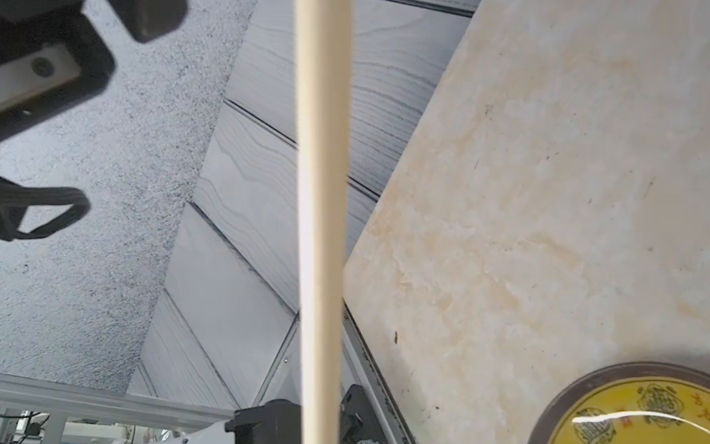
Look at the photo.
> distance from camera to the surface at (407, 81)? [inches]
Approximately 23.0 in.
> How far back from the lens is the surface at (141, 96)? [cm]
About 50.0 cm from the camera.
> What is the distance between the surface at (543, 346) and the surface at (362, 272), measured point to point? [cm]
Roughly 27.1 cm.
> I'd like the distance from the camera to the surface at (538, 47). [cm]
About 43.3 cm from the camera.
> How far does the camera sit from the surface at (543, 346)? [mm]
Around 331 mm.
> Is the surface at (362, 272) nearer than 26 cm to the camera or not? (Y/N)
N
